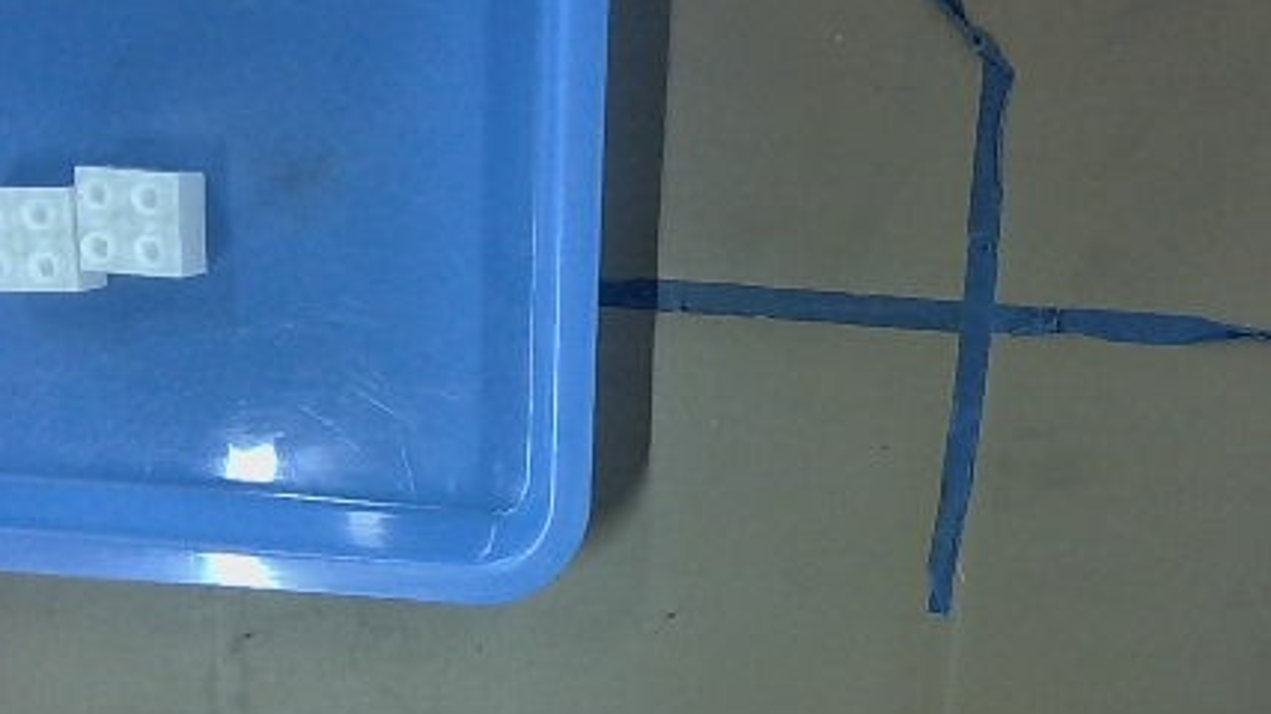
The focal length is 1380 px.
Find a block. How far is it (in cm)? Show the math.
Position in the image: (138, 218)
Endpoints: (139, 171), (139, 275)
Span in the image = 275 − 171 = 104 px
Real span ≈ 3.1 cm
Depth = focal length × real span / span in the image = 1380 × 3.1 / 104 = 41.1 cm
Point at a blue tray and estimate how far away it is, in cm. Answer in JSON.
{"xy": [331, 7], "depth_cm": 42.6}
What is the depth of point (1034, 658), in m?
0.477
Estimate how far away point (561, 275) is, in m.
0.415
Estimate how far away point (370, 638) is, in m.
0.481
